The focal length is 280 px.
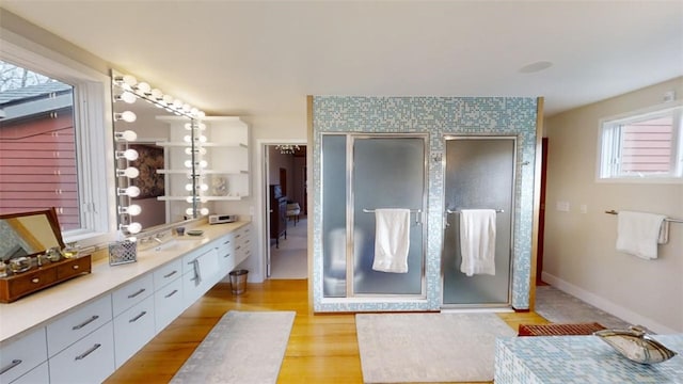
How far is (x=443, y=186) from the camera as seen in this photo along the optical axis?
3041mm

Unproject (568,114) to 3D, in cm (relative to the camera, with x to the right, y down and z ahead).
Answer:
(284, -97, 355)

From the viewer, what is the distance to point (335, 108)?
2971mm

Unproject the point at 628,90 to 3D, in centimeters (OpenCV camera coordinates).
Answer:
(277, -98, 274)

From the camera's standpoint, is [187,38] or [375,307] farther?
[375,307]

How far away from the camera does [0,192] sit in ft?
5.11

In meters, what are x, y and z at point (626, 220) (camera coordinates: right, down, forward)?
(2.74, 0.27, 2.72)

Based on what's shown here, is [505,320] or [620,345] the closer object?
[620,345]

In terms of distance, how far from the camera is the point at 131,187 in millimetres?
2320

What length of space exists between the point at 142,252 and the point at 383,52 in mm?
2395

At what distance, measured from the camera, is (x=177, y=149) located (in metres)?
3.12

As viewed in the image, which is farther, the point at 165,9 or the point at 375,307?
the point at 375,307

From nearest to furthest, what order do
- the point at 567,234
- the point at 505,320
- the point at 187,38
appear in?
the point at 187,38
the point at 505,320
the point at 567,234

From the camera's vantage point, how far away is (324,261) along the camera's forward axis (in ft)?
10.3

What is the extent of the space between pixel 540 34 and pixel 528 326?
6.01 ft

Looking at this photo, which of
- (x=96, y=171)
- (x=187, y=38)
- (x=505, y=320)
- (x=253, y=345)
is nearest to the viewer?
(x=187, y=38)

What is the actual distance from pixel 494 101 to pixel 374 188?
5.09 ft

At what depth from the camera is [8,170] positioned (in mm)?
1589

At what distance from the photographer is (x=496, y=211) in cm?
307

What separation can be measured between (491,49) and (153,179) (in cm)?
300

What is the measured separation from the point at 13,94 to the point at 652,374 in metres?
3.24

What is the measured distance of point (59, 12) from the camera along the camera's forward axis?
1.49 meters

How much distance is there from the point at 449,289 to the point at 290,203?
6603mm
